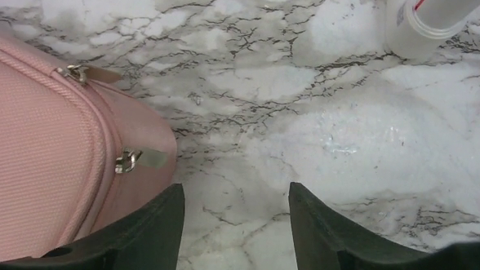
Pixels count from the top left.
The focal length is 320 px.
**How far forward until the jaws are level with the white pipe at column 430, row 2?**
7.4 centimetres

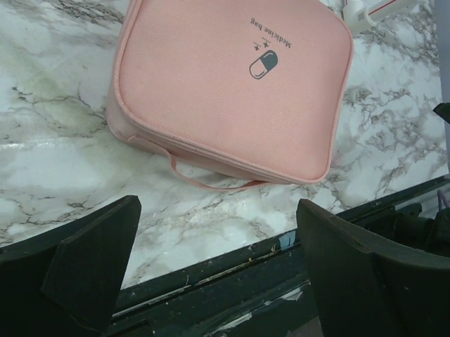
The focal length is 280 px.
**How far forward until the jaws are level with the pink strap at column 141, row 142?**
10.9 centimetres

